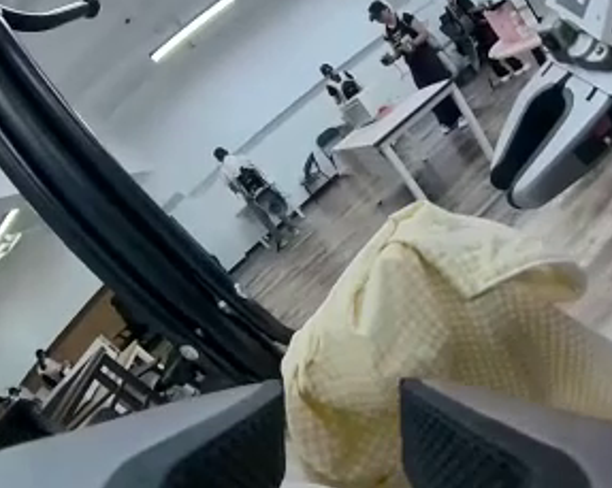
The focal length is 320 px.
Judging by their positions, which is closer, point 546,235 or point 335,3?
point 546,235

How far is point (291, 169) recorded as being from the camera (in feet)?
16.868

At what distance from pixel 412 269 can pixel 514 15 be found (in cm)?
223.8

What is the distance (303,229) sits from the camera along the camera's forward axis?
4483mm

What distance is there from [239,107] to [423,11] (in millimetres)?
3569

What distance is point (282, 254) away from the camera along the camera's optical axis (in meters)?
4.273

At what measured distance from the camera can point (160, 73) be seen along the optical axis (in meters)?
4.367

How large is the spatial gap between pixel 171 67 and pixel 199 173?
67.09 inches

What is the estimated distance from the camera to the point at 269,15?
4.331 metres

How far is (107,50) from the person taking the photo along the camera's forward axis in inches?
124.10

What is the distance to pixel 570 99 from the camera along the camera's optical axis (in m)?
0.167

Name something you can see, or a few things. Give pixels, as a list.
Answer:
- cloth (451, 327)

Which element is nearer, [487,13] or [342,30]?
[487,13]

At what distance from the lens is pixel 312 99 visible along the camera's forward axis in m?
4.835

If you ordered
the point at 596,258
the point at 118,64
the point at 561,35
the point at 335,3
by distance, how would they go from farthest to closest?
the point at 335,3 > the point at 118,64 > the point at 596,258 > the point at 561,35

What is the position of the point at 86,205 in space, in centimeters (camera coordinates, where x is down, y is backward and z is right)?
(-2.0, -16.0, -12.1)

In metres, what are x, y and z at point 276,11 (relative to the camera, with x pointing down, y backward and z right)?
(-3.598, -4.320, -0.533)

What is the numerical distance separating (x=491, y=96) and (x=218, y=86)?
386.0cm
